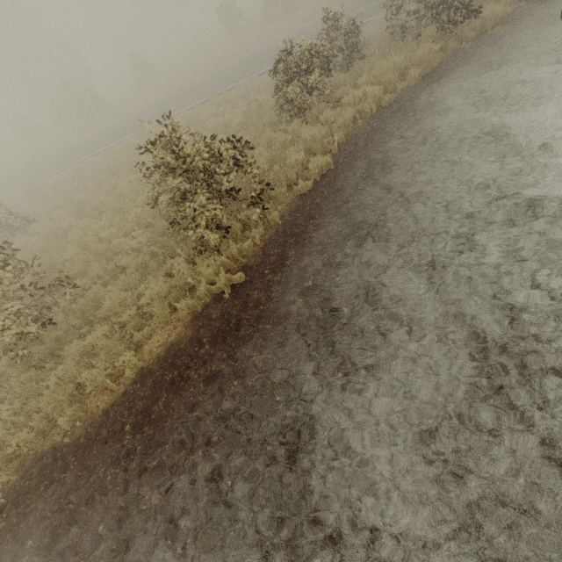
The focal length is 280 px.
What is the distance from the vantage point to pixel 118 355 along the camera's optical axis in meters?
5.22

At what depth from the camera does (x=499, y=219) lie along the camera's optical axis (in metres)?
4.68

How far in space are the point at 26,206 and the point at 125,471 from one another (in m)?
16.6

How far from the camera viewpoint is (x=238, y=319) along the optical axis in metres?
5.13

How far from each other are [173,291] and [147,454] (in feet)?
9.45

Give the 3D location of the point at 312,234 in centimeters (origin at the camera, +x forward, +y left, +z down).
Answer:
(593, -66, -97)

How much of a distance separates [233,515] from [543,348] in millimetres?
4195

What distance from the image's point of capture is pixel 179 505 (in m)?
3.57

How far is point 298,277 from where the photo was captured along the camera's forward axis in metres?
5.31

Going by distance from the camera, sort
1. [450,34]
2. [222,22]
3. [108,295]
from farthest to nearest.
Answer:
[222,22] → [450,34] → [108,295]

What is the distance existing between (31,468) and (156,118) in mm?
18137

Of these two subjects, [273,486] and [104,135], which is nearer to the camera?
[273,486]

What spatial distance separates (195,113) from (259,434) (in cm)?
1514

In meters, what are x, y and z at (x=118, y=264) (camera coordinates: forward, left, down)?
(7.44, 4.31, -0.43)

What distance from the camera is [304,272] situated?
533 cm

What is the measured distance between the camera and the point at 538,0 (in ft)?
31.3

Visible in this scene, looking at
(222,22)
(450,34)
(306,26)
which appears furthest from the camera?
(222,22)

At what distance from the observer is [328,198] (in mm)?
6523

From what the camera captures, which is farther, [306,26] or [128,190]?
[306,26]

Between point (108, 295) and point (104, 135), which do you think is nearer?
point (108, 295)

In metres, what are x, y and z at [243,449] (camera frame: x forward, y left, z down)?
(3.73, 0.49, 2.23)
